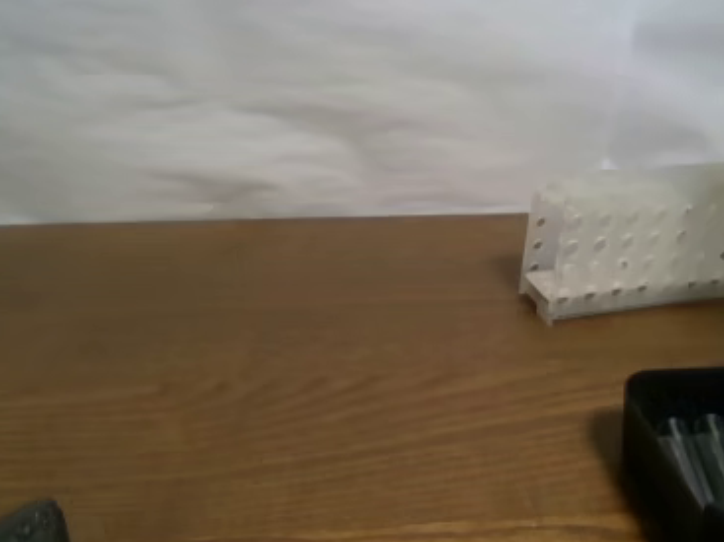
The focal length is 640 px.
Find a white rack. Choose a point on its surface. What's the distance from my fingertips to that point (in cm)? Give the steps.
Where the fingertips would meet: at (376, 541), depth ≈ 9.6 cm
White rack: at (646, 237), depth ≈ 45.6 cm
Forward = object depth - fingertip depth = 45.6 - 9.6 = 36.0 cm
Right of the fingertips ≈ 19.4 cm
Down from the fingertips ≈ -8.4 cm
Total distance = √(forward² + right² + down²) = √(36.0² + 19.4² + (-8.4)²) = 41.7 cm
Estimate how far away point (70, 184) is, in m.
0.597
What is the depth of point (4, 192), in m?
0.596
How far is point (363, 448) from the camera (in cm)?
35.9
